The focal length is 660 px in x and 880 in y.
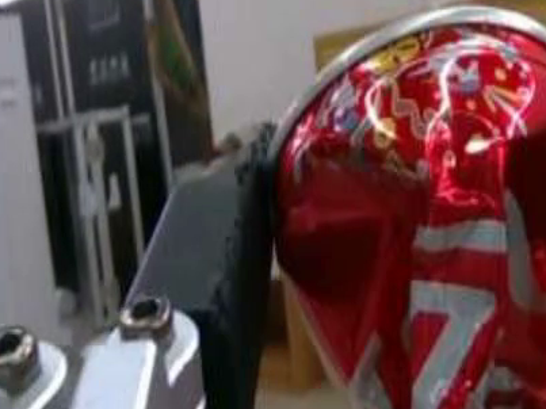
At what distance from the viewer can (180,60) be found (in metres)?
3.377

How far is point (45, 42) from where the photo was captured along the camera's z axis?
4034 millimetres

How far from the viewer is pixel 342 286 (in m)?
0.113

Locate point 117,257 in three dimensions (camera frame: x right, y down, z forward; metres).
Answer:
(-0.718, 0.186, 3.259)

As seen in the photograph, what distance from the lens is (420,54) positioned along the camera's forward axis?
11.1cm

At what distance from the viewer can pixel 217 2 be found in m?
2.757

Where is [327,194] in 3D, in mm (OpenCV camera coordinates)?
(9, -1, 112)

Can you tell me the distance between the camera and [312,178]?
114mm

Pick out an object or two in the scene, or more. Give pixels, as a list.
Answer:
- crushed red can [451,264]

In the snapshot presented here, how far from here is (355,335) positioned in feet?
0.372

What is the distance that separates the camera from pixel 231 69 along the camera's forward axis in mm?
2760
